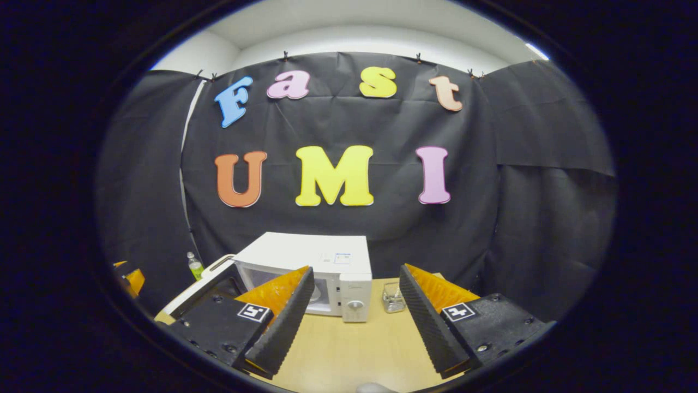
### Not the pixel distance, the real one: how far is the spot at (355, 138) from the spot at (312, 108)?
[a] 26.7 centimeters
[b] 53.6 centimeters
a

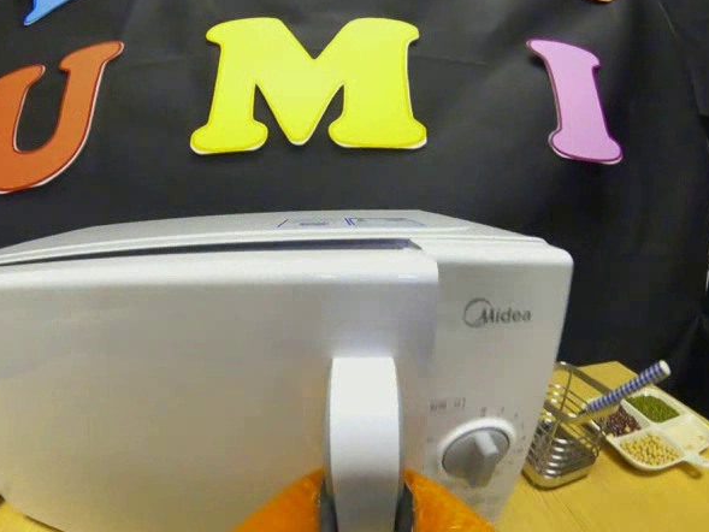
### Not the pixel distance, the real one: how far is the control panel at (506, 359) from the striped-handled utensil at (626, 388)?
[a] 11.6 centimeters
[b] 30.0 centimeters
[c] 18.7 centimeters
c

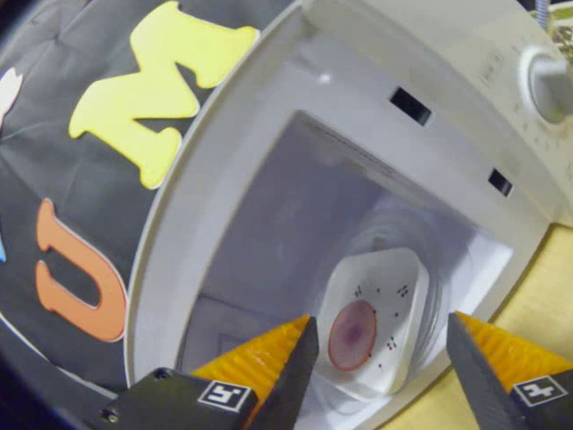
### Not the pixel distance, the real one: how far is the white dish at (375, 317) from the spot at (163, 165)?
[a] 333.2 centimeters
[b] 45.0 centimeters
[c] 171.0 centimeters
[d] 87.7 centimeters
b

